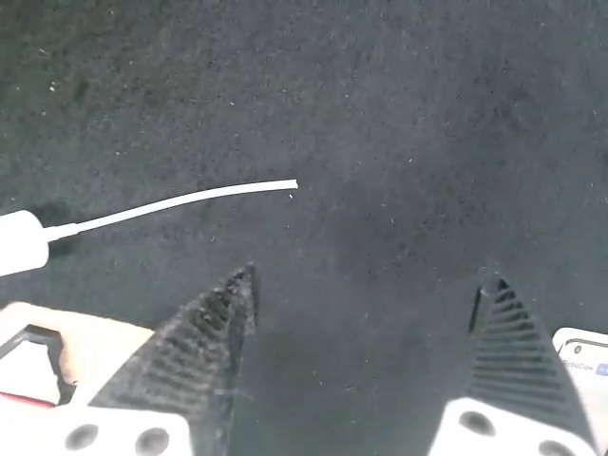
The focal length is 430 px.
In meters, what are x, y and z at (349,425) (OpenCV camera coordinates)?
(0.028, 0.111, 0.238)

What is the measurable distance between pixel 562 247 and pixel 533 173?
49 mm

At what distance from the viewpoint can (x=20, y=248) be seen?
17.4cm

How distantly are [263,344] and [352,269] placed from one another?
0.058m

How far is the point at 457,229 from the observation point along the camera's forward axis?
22.3 cm

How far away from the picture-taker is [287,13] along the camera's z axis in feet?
0.599

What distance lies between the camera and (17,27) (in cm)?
16.1

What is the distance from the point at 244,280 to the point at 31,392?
14.0cm

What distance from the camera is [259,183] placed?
195 mm

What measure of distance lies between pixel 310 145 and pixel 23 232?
12.4 cm

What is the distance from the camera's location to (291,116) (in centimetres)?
19.2

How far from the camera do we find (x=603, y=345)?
0.845ft

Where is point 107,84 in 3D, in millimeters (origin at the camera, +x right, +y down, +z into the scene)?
(-76, -56, 174)

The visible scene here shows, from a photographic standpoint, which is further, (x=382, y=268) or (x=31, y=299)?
(x=382, y=268)

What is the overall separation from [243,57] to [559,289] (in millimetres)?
213

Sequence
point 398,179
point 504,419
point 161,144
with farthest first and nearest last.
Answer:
point 398,179
point 161,144
point 504,419

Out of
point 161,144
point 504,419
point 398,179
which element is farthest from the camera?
point 398,179

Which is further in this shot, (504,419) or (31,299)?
(31,299)

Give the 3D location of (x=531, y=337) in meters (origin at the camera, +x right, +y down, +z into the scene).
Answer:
(0.050, 0.025, 0.093)

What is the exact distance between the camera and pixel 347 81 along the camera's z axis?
7.63 inches

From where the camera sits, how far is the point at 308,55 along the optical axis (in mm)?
188

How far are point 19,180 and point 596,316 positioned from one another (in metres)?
0.311

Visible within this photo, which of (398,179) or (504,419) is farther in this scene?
(398,179)
